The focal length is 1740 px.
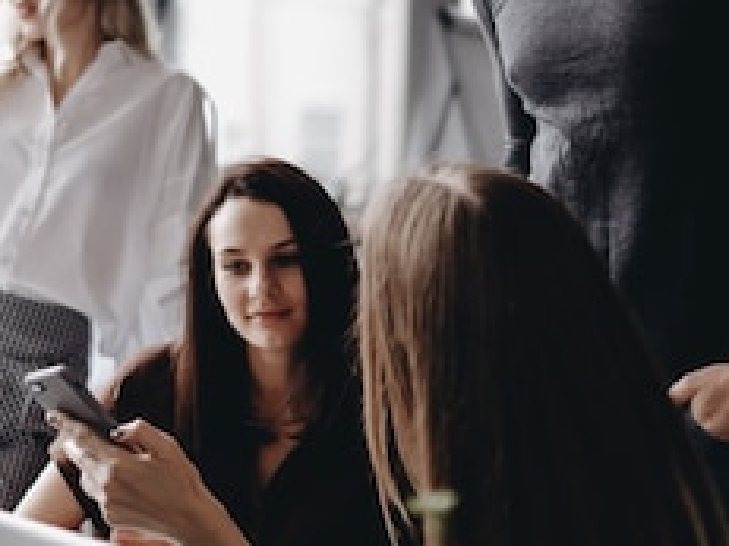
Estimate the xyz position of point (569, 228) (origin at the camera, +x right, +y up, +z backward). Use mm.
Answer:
(151, 33, -1308)

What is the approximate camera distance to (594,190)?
206cm

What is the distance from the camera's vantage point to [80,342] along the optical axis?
2950 mm

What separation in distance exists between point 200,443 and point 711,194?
2.11 feet

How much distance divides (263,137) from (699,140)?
8.21 feet

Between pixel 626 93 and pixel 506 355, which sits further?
pixel 626 93

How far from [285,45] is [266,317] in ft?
7.80

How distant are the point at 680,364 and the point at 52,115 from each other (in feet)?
4.42

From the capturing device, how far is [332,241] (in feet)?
6.90

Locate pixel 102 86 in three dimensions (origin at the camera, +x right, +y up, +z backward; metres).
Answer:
(-0.45, 0.32, -2.95)

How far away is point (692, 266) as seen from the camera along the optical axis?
6.55ft

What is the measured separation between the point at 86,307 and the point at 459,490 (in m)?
1.81

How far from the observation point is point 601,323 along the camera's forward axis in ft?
4.16

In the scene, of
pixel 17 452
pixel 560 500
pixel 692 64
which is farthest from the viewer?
pixel 17 452

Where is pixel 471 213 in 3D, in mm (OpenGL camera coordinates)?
(77, 44, -1279)

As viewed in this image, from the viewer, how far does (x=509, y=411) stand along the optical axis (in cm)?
123

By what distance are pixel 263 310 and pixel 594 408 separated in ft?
2.77

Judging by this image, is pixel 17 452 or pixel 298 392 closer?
pixel 298 392

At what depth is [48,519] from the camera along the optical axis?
196 centimetres

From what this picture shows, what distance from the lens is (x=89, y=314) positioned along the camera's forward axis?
298 cm

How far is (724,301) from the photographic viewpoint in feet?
6.59

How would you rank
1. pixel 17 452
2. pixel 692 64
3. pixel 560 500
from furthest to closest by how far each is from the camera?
pixel 17 452 → pixel 692 64 → pixel 560 500
